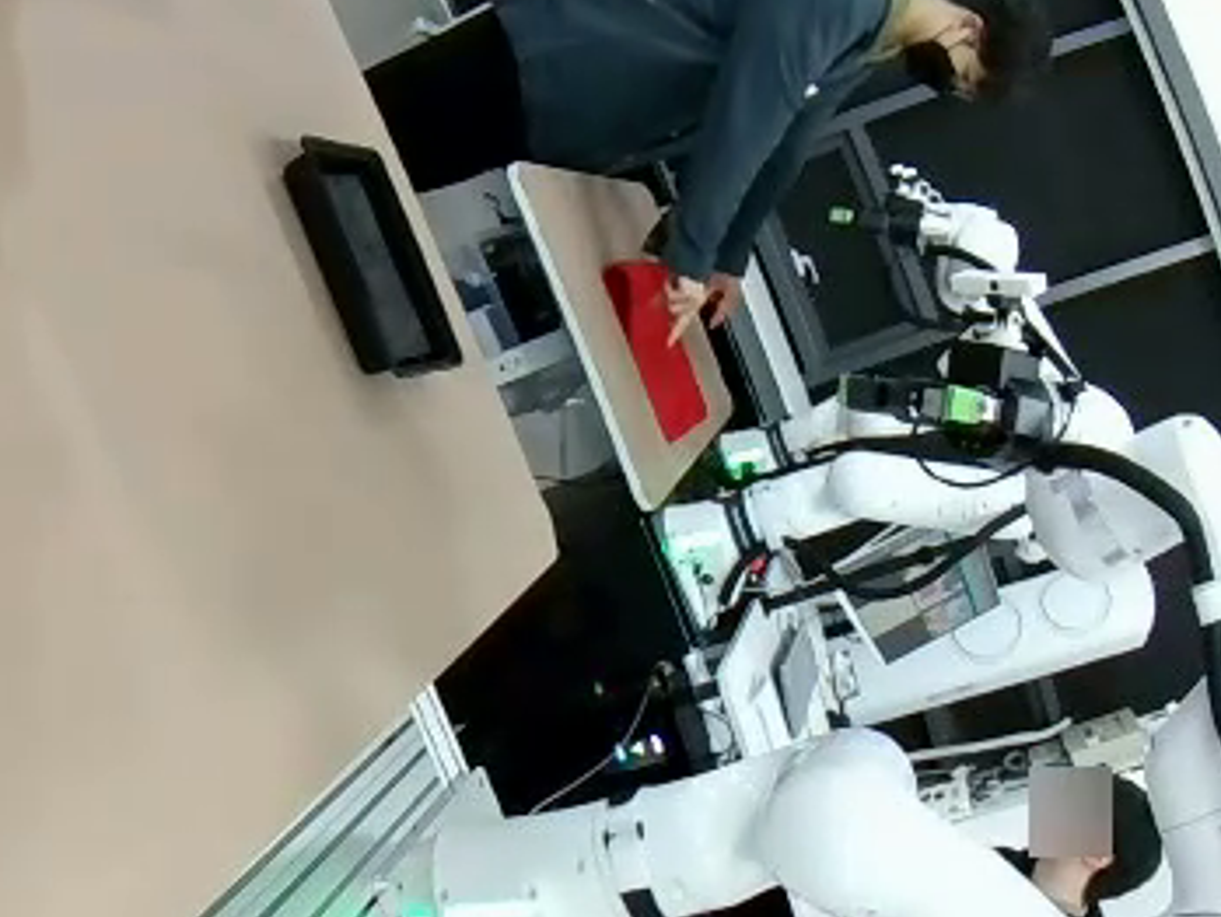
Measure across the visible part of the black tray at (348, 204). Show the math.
True size ≈ 18.7 cm
Opposite edges: (323, 142), (417, 372)
Size in the image = √((417 − 323)² + (372 − 142)²) = 248 px
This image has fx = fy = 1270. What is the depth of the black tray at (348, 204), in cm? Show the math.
Distance = focal length × true size / size in the image = 1270 × 18.7 / 248 = 95.8 cm
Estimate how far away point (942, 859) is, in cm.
86.1
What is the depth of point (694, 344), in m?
2.776
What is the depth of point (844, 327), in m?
4.615
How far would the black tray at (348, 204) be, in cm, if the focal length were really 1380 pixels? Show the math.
Distance = focal length × true size / size in the image = 1380 × 18.7 / 248 = 104.1 cm
